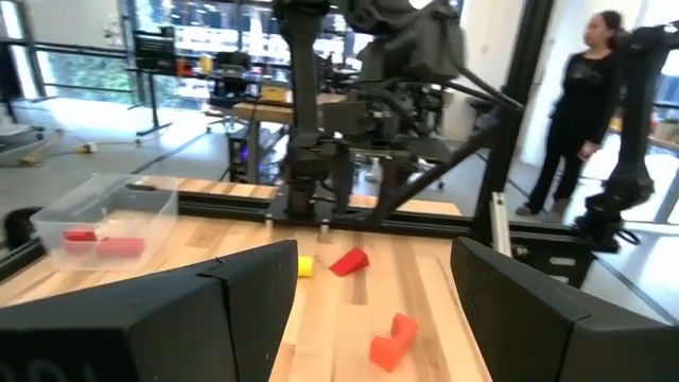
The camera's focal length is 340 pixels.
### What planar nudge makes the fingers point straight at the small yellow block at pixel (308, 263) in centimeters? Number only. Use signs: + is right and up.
[-6.4, -22.2]

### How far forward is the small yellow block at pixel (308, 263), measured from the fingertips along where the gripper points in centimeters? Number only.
35.9

